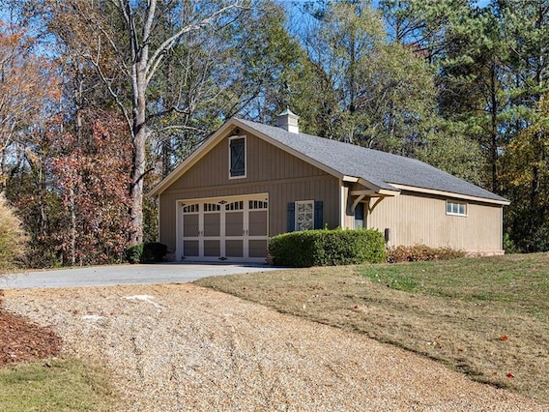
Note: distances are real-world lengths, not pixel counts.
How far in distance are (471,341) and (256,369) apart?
2.73m

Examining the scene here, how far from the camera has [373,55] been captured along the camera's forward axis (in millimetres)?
29668

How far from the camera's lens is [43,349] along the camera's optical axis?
5.74 m

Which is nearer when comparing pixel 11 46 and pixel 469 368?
pixel 469 368

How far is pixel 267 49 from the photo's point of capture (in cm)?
2961

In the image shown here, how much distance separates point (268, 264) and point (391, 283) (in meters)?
6.88

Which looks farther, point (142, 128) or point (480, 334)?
point (142, 128)

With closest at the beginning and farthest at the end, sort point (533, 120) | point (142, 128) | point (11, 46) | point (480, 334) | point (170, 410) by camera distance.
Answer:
point (170, 410), point (480, 334), point (11, 46), point (142, 128), point (533, 120)

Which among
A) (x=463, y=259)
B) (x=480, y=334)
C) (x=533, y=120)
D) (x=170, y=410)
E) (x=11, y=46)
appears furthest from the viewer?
(x=533, y=120)

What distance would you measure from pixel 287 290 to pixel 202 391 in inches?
199

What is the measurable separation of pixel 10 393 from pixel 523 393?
438cm

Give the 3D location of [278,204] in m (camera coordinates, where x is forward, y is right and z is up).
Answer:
(18.01, 0.13, 0.04)

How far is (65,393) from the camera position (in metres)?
4.62

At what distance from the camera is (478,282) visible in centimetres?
1069

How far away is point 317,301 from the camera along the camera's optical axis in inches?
360

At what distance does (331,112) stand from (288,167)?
13.4m

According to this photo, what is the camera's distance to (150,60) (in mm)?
22985

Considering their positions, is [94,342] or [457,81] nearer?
[94,342]

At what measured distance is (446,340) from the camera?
271 inches

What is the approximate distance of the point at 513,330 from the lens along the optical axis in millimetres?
7298

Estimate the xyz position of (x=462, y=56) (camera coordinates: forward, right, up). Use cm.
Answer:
(3149, 1003, 797)

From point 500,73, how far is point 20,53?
26.1 meters

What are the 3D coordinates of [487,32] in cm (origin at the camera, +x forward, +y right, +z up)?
(3139, 1133, 923)
